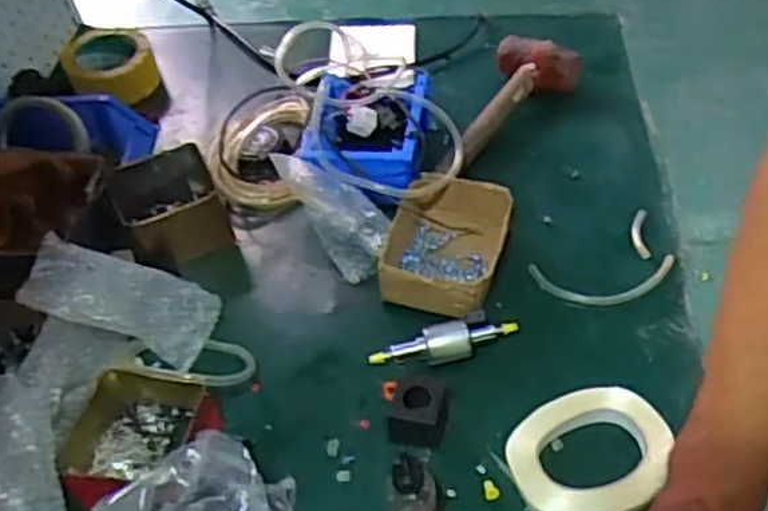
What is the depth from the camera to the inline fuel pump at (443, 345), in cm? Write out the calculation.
Edges: (367, 360), (520, 327)
True span across the view ≈ 13.8 cm
Apparent span = √((520 - 367)² + (360 - 327)²) = 157 px
Focal length ≈ 810 px
Distance from the camera = focal length × true span / apparent span = 810 × 13.8 / 157 = 71.2 cm
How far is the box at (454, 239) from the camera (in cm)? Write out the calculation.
Edges: (464, 178), (423, 312)
True span across the view ≈ 13.4 cm
Apparent span = √((464 - 423)² + (312 - 178)²) = 140 px
Distance from the camera = focal length × true span / apparent span = 810 × 13.4 / 140 = 77.5 cm
